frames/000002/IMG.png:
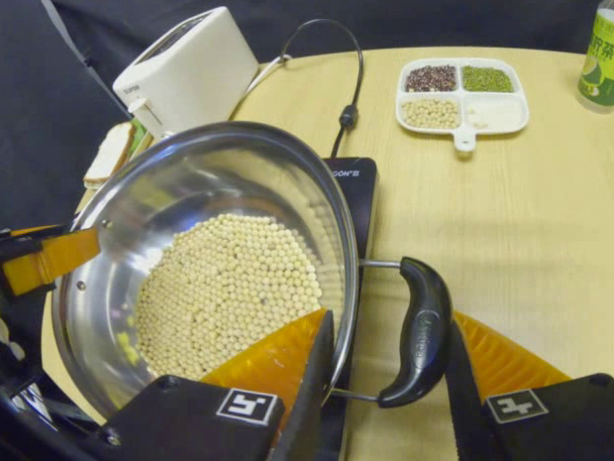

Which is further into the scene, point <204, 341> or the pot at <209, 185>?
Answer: pot at <209, 185>
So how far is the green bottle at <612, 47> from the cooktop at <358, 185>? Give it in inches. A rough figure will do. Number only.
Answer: 13
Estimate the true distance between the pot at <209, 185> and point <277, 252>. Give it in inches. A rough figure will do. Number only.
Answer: 3
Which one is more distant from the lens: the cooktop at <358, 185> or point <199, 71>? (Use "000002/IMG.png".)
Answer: point <199, 71>
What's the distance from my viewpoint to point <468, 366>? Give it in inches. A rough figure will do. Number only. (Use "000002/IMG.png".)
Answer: 4
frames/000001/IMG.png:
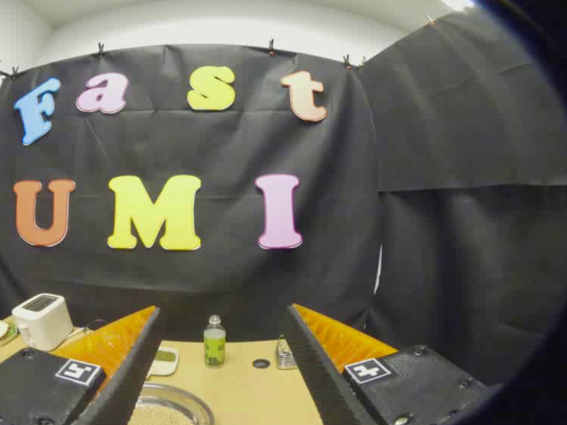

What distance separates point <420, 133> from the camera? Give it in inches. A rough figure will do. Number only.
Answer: 32
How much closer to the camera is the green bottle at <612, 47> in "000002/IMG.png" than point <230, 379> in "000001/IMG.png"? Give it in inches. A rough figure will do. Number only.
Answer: 14
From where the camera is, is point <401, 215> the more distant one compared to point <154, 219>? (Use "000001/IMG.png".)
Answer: Yes
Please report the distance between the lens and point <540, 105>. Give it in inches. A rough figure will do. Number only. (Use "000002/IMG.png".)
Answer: 11
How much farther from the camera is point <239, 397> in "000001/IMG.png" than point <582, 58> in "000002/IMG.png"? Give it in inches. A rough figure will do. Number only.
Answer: 6
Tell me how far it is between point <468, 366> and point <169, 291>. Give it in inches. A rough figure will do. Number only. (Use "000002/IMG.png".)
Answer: 9
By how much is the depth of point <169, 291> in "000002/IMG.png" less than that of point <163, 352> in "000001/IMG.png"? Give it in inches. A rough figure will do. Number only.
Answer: 12
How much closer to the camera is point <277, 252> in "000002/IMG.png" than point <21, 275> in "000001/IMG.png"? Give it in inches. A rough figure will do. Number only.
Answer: 11
